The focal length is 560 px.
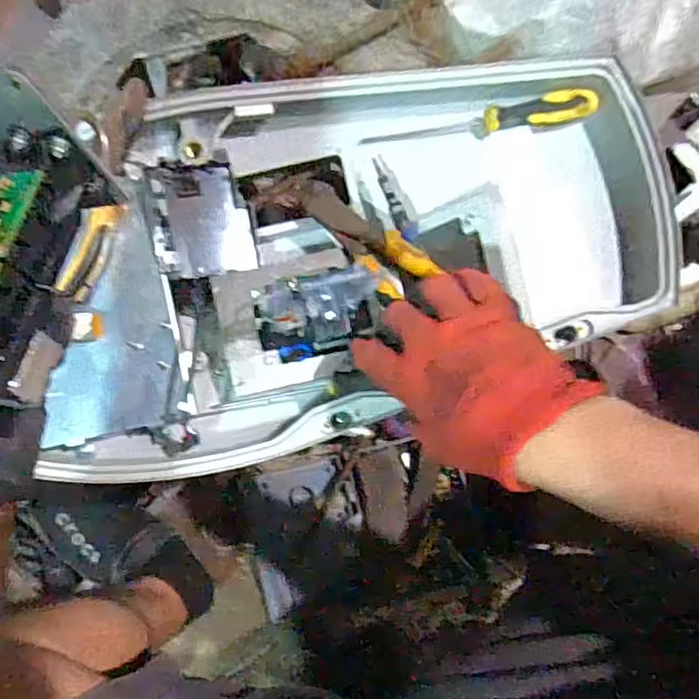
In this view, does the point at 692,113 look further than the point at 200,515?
Yes

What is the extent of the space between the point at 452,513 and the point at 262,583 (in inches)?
11.02

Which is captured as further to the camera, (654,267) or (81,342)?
(654,267)

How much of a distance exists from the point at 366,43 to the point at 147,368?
33.0cm

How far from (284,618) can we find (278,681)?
84 millimetres

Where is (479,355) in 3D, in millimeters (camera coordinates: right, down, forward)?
(72, 7, 345)

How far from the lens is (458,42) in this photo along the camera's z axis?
60.8cm

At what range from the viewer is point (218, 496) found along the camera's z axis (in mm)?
778

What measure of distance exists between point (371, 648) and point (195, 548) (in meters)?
0.28

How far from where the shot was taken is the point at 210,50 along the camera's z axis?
0.53 metres

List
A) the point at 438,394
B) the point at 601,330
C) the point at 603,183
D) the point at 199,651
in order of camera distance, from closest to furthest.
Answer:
1. the point at 438,394
2. the point at 601,330
3. the point at 603,183
4. the point at 199,651

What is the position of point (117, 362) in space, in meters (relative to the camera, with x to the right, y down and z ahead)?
(-0.181, 0.012, 0.417)

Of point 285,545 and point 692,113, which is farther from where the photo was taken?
point 692,113

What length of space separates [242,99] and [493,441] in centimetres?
31.7

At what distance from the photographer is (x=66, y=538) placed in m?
0.63

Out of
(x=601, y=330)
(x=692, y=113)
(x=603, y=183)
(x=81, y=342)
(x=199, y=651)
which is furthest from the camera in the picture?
(x=692, y=113)

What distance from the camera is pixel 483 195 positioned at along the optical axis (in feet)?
1.50

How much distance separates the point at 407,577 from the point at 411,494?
0.11 m

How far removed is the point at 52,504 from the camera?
622 mm

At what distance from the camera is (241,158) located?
0.46 metres

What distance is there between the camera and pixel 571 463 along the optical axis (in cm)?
31.3

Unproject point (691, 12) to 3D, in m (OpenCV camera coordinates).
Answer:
(0.314, -0.310, 0.641)

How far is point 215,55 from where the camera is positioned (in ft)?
1.72
